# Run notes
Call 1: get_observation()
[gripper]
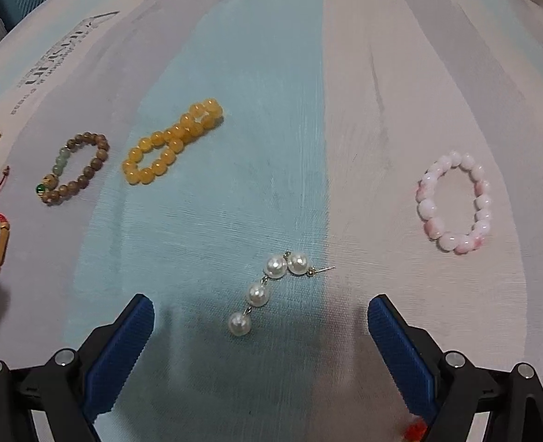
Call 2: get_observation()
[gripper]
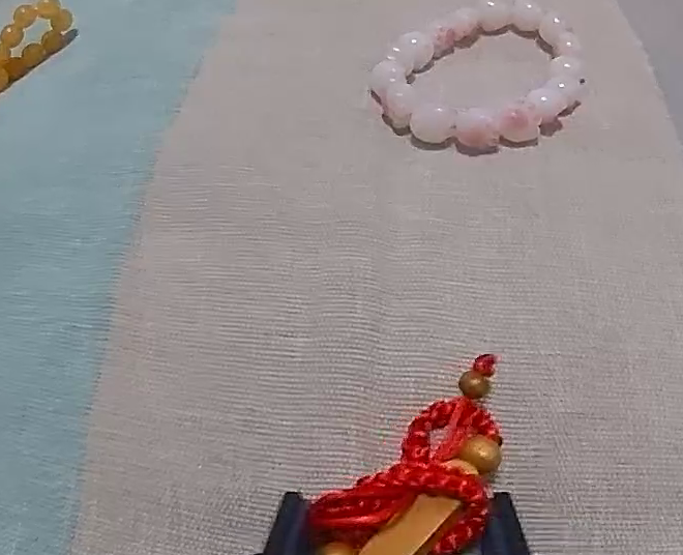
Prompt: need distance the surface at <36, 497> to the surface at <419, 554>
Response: 0.086 m

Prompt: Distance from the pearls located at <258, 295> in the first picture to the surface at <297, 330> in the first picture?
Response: 0.026 m

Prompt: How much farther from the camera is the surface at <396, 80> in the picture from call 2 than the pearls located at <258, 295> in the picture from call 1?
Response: 0.045 m

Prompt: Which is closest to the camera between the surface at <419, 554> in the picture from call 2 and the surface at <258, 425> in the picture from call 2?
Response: the surface at <419, 554> in the picture from call 2

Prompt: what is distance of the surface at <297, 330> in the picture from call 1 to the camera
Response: 0.135 m

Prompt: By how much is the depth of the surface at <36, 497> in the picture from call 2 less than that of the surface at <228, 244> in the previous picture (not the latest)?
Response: 0.028 m

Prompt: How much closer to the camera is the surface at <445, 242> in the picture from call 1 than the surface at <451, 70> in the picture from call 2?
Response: 0.048 m

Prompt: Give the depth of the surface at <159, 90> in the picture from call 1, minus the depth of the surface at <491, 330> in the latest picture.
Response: 0.076 m

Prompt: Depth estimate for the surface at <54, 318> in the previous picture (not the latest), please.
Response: 0.131 m

